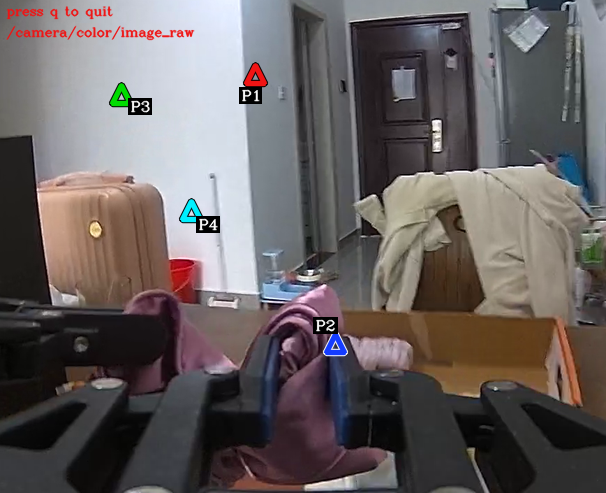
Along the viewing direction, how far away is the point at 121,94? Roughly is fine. 3.1 metres
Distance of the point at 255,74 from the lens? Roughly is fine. 3.0 metres
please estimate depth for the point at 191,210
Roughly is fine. 3.1 metres
